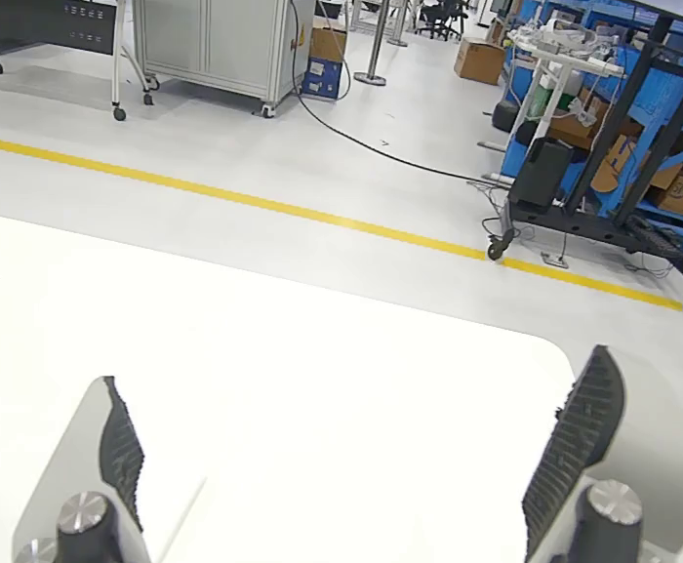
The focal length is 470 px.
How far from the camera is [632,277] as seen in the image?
227.3 centimetres

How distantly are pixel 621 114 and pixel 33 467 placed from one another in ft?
7.998

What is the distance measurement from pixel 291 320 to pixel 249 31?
2954 mm

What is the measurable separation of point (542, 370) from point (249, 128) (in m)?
2.764

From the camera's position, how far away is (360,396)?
15.17 inches

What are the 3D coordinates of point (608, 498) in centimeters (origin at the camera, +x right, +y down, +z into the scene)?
(4.7, 3.7, 7.8)

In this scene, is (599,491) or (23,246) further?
(23,246)

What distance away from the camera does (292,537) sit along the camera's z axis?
276 millimetres

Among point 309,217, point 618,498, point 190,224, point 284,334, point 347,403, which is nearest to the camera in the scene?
point 618,498

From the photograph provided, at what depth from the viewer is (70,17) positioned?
2508 millimetres

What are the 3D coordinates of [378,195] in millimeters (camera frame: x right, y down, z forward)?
(192, -437, 2529)

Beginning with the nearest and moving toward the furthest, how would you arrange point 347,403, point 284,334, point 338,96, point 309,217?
point 347,403, point 284,334, point 309,217, point 338,96

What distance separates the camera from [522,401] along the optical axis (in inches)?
16.45

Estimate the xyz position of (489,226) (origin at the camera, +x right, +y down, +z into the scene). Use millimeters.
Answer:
(751, -271, 2487)

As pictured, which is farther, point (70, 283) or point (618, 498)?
point (70, 283)

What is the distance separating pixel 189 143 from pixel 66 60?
151.4 cm

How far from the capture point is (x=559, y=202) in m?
2.497

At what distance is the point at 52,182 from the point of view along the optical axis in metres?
2.000

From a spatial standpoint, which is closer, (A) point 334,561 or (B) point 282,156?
(A) point 334,561

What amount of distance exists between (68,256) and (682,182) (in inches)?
113.66

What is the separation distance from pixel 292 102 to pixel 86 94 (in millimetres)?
1340

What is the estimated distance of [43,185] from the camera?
1.960 metres

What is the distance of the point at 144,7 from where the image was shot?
2911mm
